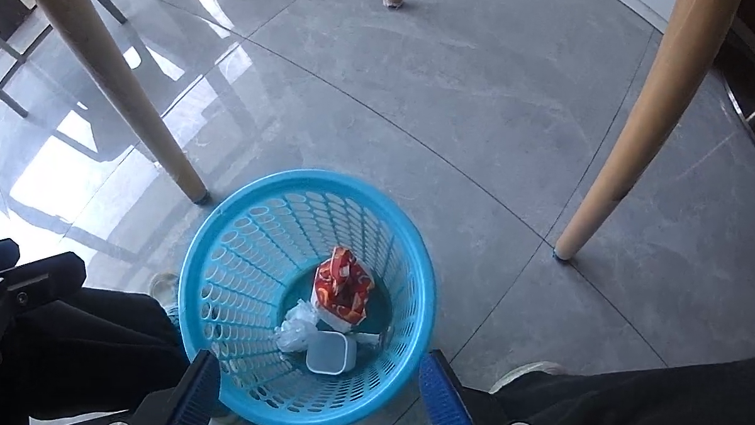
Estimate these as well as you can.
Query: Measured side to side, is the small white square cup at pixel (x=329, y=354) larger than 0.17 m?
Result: no
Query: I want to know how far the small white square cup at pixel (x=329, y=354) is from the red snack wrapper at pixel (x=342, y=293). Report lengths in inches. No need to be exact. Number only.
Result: 4
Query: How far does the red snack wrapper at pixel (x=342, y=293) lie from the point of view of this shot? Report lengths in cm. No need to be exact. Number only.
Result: 57
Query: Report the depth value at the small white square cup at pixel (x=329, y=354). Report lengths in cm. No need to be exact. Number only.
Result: 55
